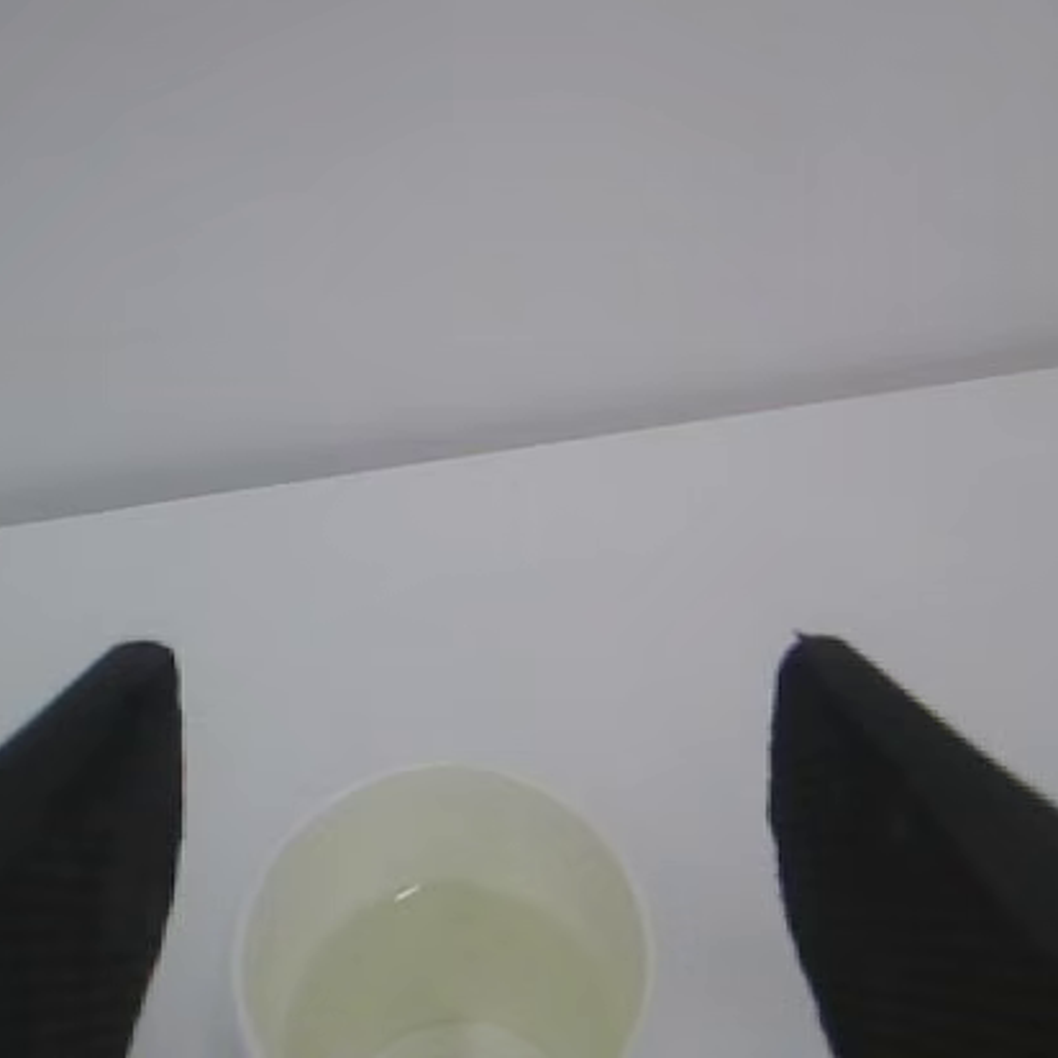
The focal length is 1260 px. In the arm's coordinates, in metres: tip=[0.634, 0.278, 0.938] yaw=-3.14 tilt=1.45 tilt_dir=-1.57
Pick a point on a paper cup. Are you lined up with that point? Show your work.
Paper cup: at (441, 915)
Spot straight below the gripper: below the image
Error right in the image ≈ -0.007 m
Error up in the image ≈ 0.083 m
Image right, in the arm's axes = (cos(yaw), sin(yaw)) = (cos(-3.14), sin(-3.14)) = (-1.000, -0.002)
Image up, in the arm's axes = (-sin(yaw), cos(yaw)) = (0.002, -1.000)
Move = error right × image right + error up × image up = -0.007 × (-1.000, -0.002) + 0.083 × (0.002, -1.000) = (0.007, -0.083) m
Goal = tip + move = (0.634, 0.278) + (0.007, -0.083) = (0.641, 0.195) m
Length of the move = √(0.007² + (-0.083)²) = 0.083 m
Lined up (within 0.02 m)? 0.083 ≥ 0.02, so no
